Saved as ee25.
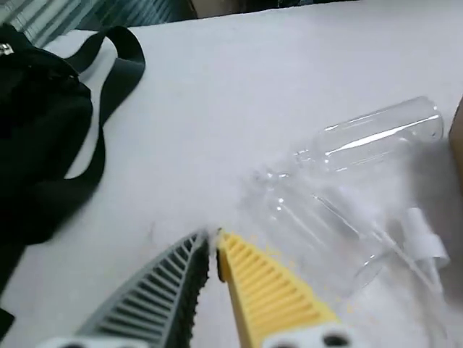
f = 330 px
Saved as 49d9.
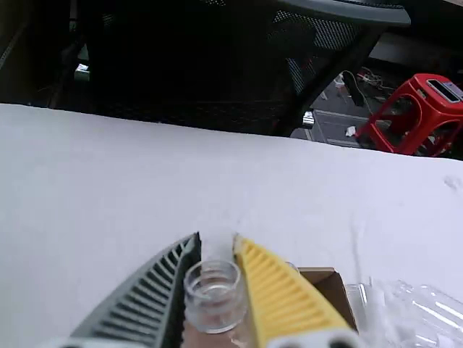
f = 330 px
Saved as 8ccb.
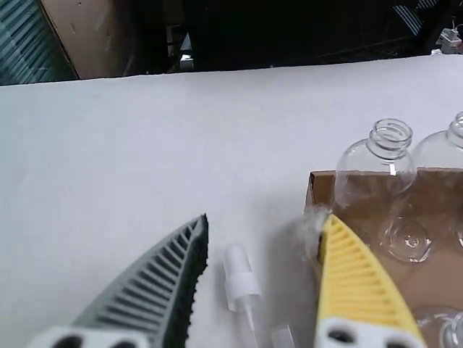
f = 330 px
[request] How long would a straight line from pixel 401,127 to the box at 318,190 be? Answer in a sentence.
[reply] A straight line from pixel 401,127 to the box at 318,190 would be 7.3 centimetres long.
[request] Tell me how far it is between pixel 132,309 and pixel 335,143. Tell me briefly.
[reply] Straight-line distance, pixel 132,309 to pixel 335,143: 25.3 centimetres.
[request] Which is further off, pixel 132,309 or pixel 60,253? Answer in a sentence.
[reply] As for pixel 132,309 and pixel 60,253, the farther away is pixel 60,253.
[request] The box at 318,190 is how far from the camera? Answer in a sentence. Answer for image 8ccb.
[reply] The box at 318,190 lies at roughly 21.8 centimetres from the camera.
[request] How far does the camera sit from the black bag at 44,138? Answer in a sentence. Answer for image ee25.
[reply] Along the camera's viewing axis, the black bag at 44,138 is 31.2 centimetres out.
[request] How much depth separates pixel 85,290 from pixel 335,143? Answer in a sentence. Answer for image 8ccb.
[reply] Subtracting the depth of pixel 85,290 from that of pixel 335,143 gives 7.5 centimetres.
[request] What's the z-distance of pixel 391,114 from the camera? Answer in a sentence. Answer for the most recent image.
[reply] Pixel 391,114 sits 31.8 centimetres from the camera.
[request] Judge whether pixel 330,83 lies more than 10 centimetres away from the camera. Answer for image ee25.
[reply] yes
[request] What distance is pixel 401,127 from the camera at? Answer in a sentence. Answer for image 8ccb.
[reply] From the lens, pixel 401,127 is about 15.6 centimetres away.
